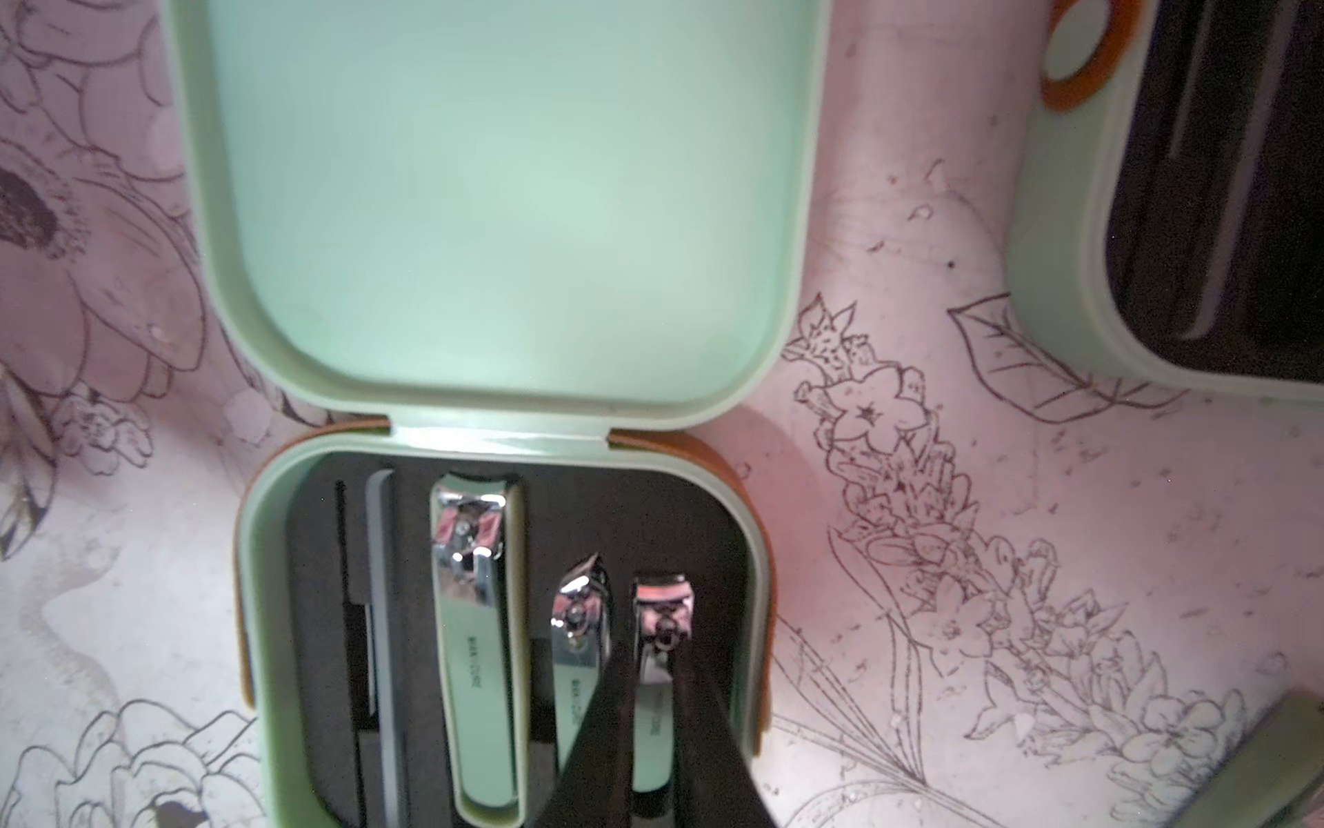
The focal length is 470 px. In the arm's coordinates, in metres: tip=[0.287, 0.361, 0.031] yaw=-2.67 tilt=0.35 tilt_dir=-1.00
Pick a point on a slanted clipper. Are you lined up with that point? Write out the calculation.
Slanted clipper: pixel (575, 631)
Going straight down, the gripper lands at: (655, 651)
Error right in the picture ≈ -0.018 m
Error up in the picture ≈ 0.005 m
Picture right, in the arm's axes = (cos(yaw), sin(yaw)) = (cos(-2.67), sin(-2.67)) = (-0.891, -0.454)
Picture up, in the arm's axes = (-sin(yaw), cos(yaw)) = (0.454, -0.891)
Move = error right * picture right + error up * picture up = -0.018 * (-0.891, -0.454) + 0.005 * (0.454, -0.891) = (0.018, 0.004) m
New position = tip + move = (0.287, 0.361) + (0.018, 0.004) = (0.305, 0.365) m
Distance to move = sqrt(0.018^2 + 0.004^2) = 0.018 m
Lined up (within 0.02 m)? 0.018 < 0.02, so yes
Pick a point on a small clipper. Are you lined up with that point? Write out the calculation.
Small clipper: pixel (663, 602)
Going straight down, the gripper lands at: (655, 651)
Error right in the picture ≈ 0.001 m
Error up in the picture ≈ 0.011 m
Picture right, in the arm's axes = (cos(yaw), sin(yaw)) = (cos(-2.67), sin(-2.67)) = (-0.891, -0.454)
Picture up, in the arm's axes = (-sin(yaw), cos(yaw)) = (0.454, -0.891)
Move = error right * picture right + error up * picture up = 0.001 * (-0.891, -0.454) + 0.011 * (0.454, -0.891) = (0.004, -0.010) m
New position = tip + move = (0.287, 0.361) + (0.004, -0.010) = (0.291, 0.351) m
Distance to move = sqrt(0.004^2 + (-0.010)^2) = 0.011 m
Lined up (within 0.02 m)? 0.011 < 0.02, so yes
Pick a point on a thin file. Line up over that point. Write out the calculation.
Thin file: pixel (384, 608)
Going straight down, the gripper lands at: (655, 651)
Error right in the picture ≈ -0.060 m
Error up in the picture ≈ 0.007 m
Picture right, in the arm's axes = (cos(yaw), sin(yaw)) = (cos(-2.67), sin(-2.67)) = (-0.891, -0.454)
Picture up, in the arm's axes = (-sin(yaw), cos(yaw)) = (0.454, -0.891)
Move = error right * picture right + error up * picture up = -0.060 * (-0.891, -0.454) + 0.007 * (0.454, -0.891) = (0.057, 0.021) m
New position = tip + move = (0.287, 0.361) + (0.057, 0.021) = (0.344, 0.382) m
Distance to move = sqrt(0.057^2 + 0.021^2) = 0.061 m
Lined up already (within 0.02 m)? 0.061 >= 0.02, so no
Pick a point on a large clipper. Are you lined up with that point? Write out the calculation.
Large clipper: pixel (476, 645)
Going straight down, the gripper lands at: (655, 651)
Error right in the picture ≈ -0.038 m
Error up in the picture ≈ 0.003 m
Picture right, in the arm's axes = (cos(yaw), sin(yaw)) = (cos(-2.67), sin(-2.67)) = (-0.891, -0.454)
Picture up, in the arm's axes = (-sin(yaw), cos(yaw)) = (0.454, -0.891)
Move = error right * picture right + error up * picture up = -0.038 * (-0.891, -0.454) + 0.003 * (0.454, -0.891) = (0.035, 0.015) m
New position = tip + move = (0.287, 0.361) + (0.035, 0.015) = (0.322, 0.376) m
Distance to move = sqrt(0.035^2 + 0.015^2) = 0.038 m
Lined up (within 0.02 m)? 0.038 >= 0.02, so no
